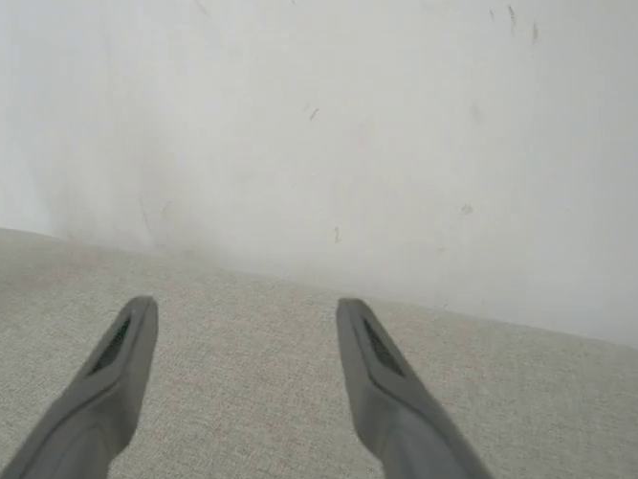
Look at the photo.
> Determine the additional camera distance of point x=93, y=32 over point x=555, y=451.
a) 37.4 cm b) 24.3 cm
b
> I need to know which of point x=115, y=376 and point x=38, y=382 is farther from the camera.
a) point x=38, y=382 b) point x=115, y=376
a
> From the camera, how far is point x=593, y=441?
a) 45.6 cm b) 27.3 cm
b
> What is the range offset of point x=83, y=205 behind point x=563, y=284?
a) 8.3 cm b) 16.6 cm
b
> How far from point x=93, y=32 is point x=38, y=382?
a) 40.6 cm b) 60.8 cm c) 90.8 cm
a
